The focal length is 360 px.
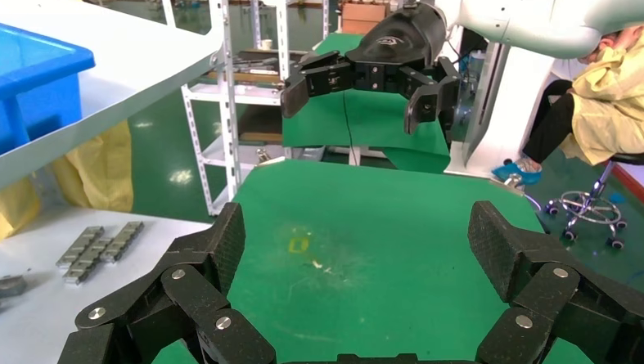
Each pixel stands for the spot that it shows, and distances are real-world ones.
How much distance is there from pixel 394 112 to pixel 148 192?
1478 mm

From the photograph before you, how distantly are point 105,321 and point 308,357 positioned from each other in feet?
1.263

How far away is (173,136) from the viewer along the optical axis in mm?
2604

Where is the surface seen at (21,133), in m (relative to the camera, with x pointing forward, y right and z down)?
(0.297, -0.247, -0.040)

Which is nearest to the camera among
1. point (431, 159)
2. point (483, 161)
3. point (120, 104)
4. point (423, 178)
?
point (120, 104)

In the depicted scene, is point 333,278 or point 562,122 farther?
point 562,122

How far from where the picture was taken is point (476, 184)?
77.8 cm

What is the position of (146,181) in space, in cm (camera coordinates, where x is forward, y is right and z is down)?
(212.8, -104.2, -0.4)

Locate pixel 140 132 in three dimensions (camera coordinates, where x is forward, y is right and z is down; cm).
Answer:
(263.3, -132.8, -36.5)

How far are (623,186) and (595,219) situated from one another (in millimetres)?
579

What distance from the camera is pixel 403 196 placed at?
2.377 ft

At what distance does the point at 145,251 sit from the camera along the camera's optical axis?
734 millimetres

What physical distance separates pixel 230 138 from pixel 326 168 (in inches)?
8.72

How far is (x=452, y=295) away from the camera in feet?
1.691

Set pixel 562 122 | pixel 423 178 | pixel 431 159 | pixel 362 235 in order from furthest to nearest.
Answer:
pixel 562 122
pixel 431 159
pixel 423 178
pixel 362 235

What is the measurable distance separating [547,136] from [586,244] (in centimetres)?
63.7

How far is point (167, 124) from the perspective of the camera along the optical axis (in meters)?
2.753

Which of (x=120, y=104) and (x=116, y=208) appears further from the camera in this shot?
(x=116, y=208)

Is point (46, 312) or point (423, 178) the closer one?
point (46, 312)

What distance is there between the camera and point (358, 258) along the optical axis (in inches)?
22.58

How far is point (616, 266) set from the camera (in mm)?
1679

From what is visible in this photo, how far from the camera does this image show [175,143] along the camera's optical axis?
2512 millimetres

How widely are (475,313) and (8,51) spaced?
0.644 m
